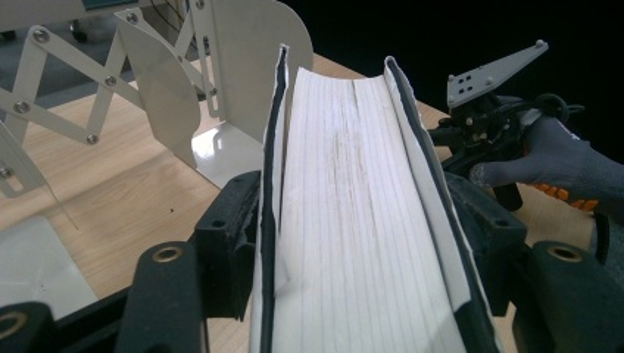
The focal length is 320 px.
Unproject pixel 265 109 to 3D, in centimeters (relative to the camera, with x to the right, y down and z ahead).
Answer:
(-5.0, -7.4, 35.5)

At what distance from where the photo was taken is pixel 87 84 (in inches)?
58.06

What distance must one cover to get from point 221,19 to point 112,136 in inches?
7.52

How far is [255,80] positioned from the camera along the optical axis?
13.43 inches

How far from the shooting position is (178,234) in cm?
29.6

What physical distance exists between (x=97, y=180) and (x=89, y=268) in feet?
0.345

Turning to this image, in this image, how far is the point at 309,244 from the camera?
0.260 feet

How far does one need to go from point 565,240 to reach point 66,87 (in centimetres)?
182.9

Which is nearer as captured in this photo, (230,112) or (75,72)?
(230,112)

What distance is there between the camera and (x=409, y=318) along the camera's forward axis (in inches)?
2.64

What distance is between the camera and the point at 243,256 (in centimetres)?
7.6

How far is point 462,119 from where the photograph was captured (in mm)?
300

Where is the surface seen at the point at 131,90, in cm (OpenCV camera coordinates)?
(-17.4, -8.3, 30.7)

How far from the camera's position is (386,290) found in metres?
0.071

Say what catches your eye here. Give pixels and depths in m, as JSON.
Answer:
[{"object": "book", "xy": [353, 221], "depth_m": 0.084}]

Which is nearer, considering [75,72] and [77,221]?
[77,221]

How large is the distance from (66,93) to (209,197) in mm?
1510
